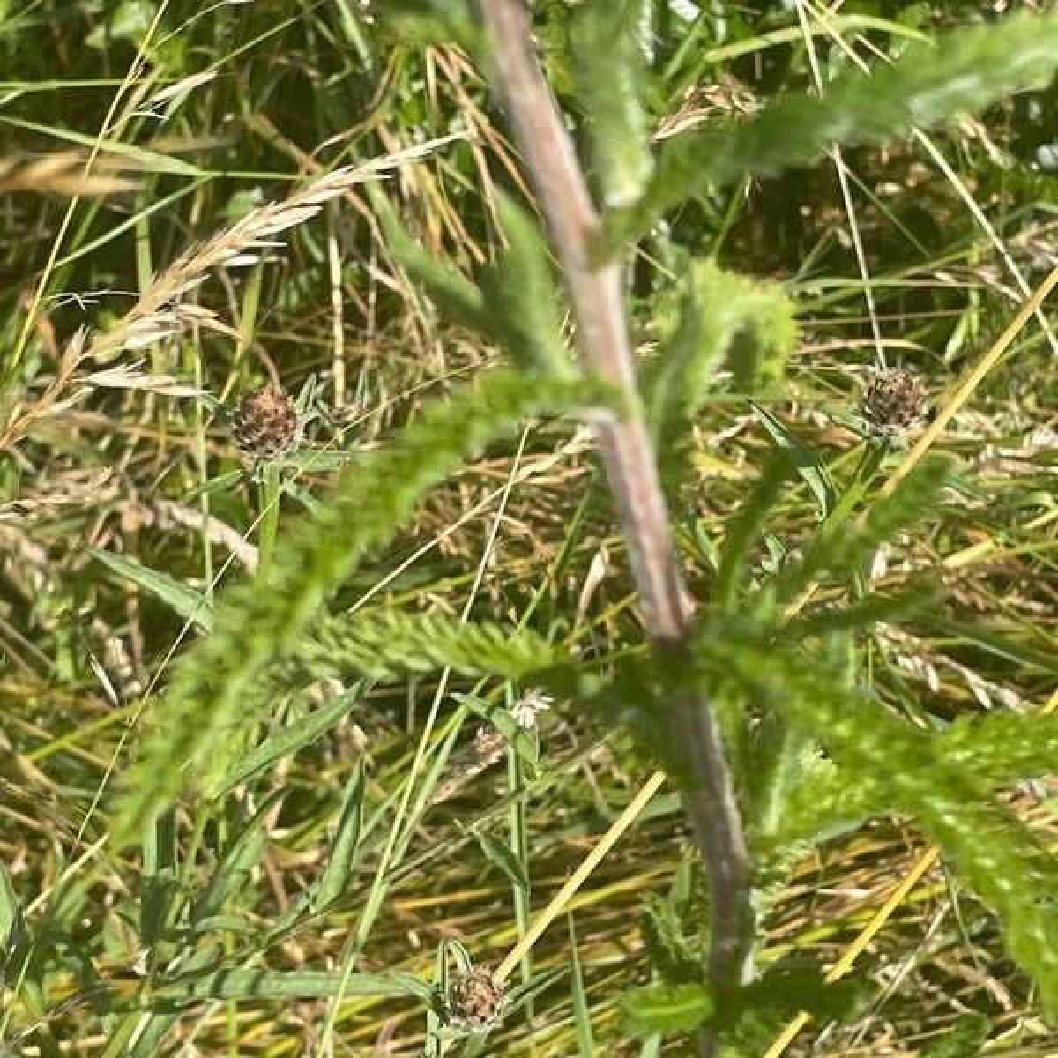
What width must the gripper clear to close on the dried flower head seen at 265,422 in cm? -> Close to 1.3 centimetres.
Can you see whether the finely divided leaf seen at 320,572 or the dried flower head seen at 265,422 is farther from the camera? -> I think the dried flower head.
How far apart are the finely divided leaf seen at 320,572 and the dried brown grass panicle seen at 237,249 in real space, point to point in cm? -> Around 19.3 centimetres, point to point.
